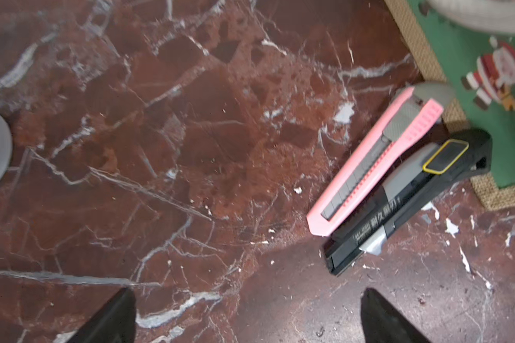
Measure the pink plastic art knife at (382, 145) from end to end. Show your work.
True size: about 15.7 cm
Edges: (309, 227), (439, 83)
Size in pixels = sqrt((439 - 309)^2 + (227 - 83)^2) = 194 px
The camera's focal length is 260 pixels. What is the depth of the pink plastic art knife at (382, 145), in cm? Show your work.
Distance from the camera = focal length * true size / size in pixels = 260 * 15.7 / 194 = 21.0 cm
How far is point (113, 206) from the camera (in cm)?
26.3
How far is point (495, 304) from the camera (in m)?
0.203
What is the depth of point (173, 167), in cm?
25.7
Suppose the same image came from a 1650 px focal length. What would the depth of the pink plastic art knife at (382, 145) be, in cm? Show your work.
Distance from the camera = focal length * true size / size in pixels = 1650 * 15.7 / 194 = 133.5 cm
